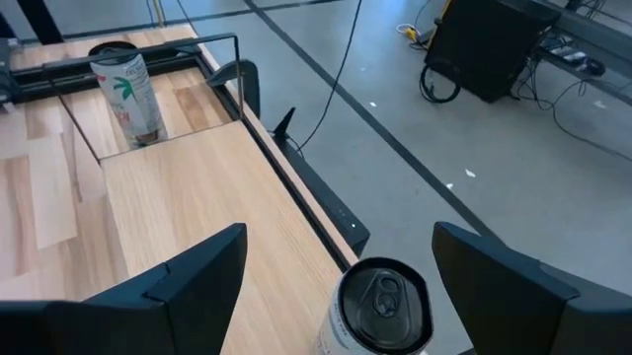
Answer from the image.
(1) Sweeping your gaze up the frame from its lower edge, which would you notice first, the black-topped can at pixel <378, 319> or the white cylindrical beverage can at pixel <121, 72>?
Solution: The black-topped can
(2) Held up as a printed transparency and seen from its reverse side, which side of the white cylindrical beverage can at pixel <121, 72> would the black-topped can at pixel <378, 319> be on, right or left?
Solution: Left
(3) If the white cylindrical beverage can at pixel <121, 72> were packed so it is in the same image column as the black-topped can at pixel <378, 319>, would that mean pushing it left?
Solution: No
